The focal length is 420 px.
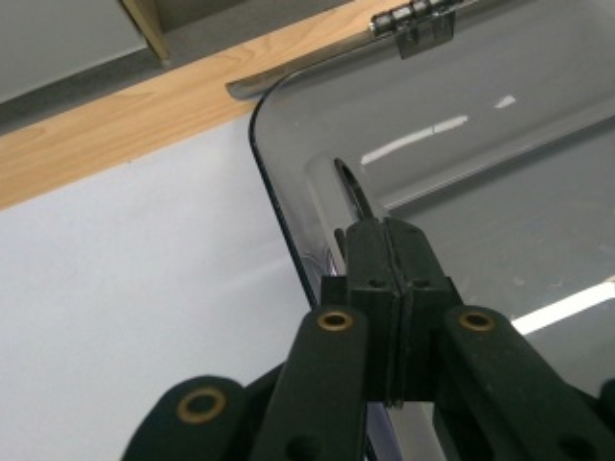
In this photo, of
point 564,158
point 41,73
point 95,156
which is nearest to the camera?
point 564,158

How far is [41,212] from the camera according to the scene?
259 mm

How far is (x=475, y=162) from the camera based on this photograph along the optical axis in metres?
0.210

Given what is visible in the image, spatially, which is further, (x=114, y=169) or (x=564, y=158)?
(x=114, y=169)

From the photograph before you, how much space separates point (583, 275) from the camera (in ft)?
0.566

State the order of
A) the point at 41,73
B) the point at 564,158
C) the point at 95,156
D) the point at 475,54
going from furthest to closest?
1. the point at 41,73
2. the point at 95,156
3. the point at 475,54
4. the point at 564,158

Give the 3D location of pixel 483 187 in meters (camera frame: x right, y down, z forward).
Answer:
(0.088, -0.022, 0.203)

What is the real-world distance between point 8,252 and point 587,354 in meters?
0.299

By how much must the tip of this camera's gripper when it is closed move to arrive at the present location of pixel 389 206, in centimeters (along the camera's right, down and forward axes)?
(2.4, -2.0, 9.7)

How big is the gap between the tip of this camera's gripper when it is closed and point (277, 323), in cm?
9.5

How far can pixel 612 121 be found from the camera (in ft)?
0.668

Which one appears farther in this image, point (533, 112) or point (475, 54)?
point (475, 54)

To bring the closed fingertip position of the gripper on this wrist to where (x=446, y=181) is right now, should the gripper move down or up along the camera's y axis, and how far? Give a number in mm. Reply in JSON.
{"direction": "up", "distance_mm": 33}

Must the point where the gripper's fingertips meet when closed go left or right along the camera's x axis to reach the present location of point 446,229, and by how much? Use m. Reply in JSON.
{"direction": "right", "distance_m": 0.049}

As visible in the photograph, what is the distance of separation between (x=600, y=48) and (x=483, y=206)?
0.127 m

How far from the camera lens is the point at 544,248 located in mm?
182

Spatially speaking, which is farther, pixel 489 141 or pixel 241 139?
pixel 241 139

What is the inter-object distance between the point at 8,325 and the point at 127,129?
0.149m

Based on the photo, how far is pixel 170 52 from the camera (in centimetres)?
134.0

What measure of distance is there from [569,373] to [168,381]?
0.560 feet

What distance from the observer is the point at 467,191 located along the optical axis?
8.03 inches

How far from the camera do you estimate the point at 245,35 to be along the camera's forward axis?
4.281 feet

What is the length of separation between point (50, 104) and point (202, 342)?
137.8cm

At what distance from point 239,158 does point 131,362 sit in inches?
4.75

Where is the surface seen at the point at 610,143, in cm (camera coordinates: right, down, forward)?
(15.3, -4.4, 19.9)

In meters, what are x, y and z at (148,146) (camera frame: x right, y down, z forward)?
(-0.108, -0.057, 0.294)

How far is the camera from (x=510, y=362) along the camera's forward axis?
0.060m
